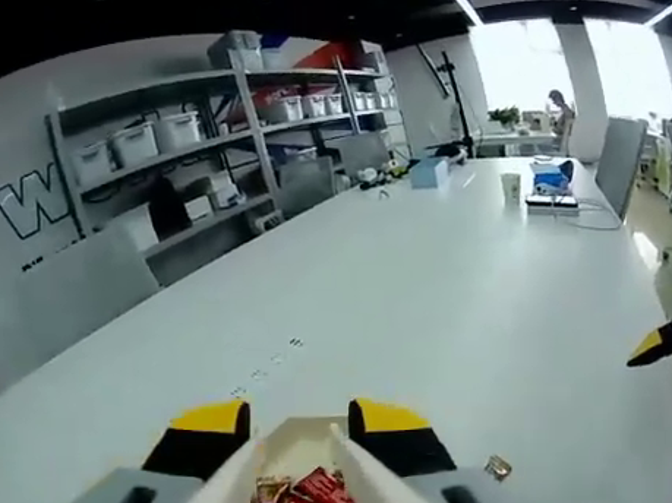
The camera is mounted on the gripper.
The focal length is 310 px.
So how far away from us is the cream cardboard tray at <305, 430> in this picture?

~0.9 feet

Pixel <297, 451> — depth?

~0.9 feet

Pixel <300, 122> from pixel <117, 176>, distance?

~5.6 feet

Does the camera see pixel <293, 43> from a shorter distance than pixel <391, 310>?

no

Quick one: depth of pixel <192, 231>?

~6.3 feet

Next: depth of pixel <300, 122> minus depth of pixel <117, 176>.

~3.9 feet

How far does the camera sit from pixel <214, 203>?

~7.8 feet

Pixel <391, 310> and pixel <192, 231>: distance?

~5.9 feet

